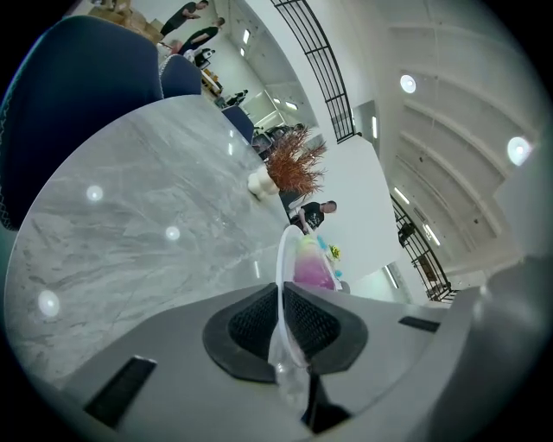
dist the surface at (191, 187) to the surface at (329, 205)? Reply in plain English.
The straight-line distance between the surface at (191, 187) and the surface at (329, 205) is 2.1 metres.
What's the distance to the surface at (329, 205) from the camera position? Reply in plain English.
The estimated depth of the surface at (329, 205) from the camera is 2.0 metres.
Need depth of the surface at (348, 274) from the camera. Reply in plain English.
The surface at (348, 274) sits 2.5 metres from the camera.
